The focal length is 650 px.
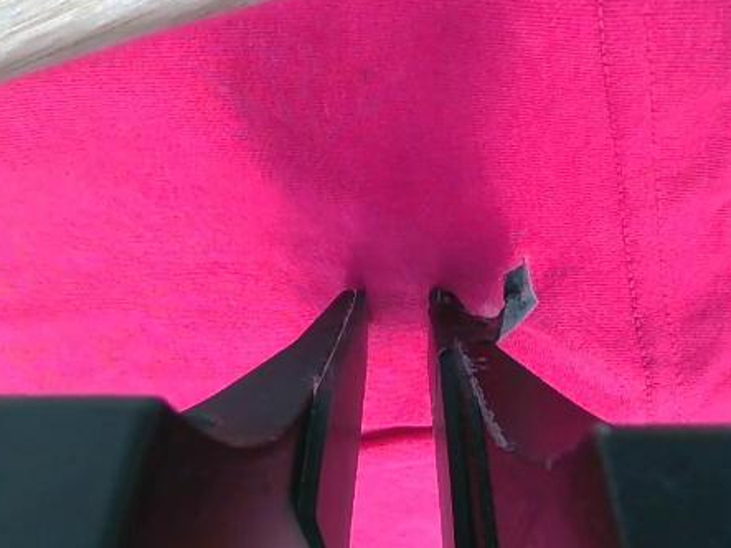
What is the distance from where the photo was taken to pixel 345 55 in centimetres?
11.6

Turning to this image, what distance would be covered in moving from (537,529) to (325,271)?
0.333ft

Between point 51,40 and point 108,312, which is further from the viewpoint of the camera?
point 108,312

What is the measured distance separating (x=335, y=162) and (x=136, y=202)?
0.046 m

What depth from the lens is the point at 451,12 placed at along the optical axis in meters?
0.108

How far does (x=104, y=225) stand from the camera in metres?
0.147

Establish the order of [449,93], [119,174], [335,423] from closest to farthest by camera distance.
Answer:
[335,423] → [449,93] → [119,174]

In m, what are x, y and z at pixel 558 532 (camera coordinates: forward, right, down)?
(0.045, 0.013, 0.018)

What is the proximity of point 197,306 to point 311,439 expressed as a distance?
93 mm

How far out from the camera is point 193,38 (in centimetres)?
11.8

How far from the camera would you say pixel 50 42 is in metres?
0.126

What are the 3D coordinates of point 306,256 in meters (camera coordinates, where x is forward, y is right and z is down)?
(0.146, -0.013, -0.004)

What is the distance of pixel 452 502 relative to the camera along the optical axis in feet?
0.295

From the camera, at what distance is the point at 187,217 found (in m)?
0.143

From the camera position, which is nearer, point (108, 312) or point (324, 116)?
point (324, 116)

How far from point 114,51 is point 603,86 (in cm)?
9.1

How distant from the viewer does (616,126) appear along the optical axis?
0.381ft

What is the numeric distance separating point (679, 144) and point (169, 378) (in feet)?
0.441

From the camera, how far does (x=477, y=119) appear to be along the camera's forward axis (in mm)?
119

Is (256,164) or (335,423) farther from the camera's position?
(256,164)

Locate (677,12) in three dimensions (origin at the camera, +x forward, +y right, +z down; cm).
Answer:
(10.3, 5.3, -4.4)

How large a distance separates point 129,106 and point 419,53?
2.29 inches

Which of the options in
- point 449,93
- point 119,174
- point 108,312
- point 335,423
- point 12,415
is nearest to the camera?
point 12,415
